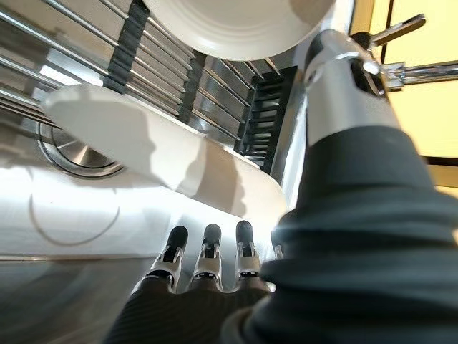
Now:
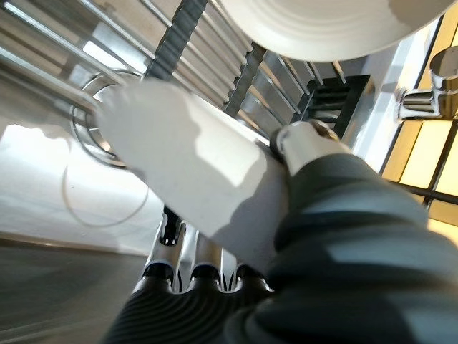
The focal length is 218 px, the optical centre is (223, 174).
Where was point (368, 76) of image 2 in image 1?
[296, 66]
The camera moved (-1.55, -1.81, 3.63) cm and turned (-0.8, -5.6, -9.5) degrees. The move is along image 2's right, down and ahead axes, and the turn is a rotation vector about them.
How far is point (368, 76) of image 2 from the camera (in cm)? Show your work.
In image 1: (296, 66)
Lens distortion: small
With the camera's turn undone = (296, 66) rotated by (0.8, 5.6, 9.5) degrees = (339, 73)
Shift in x = 339 − 368 = -29 px
Pixels from centre = 339 − 223 = 116 px
Depth = (focal length × move right − pixels from centre × move ahead) / shift = (218 × (-1.55) − 116 × 3.63) / (-29) = (-337.9 − 421.08) / (-29) = -758.98 / (-29) = 26.2 cm
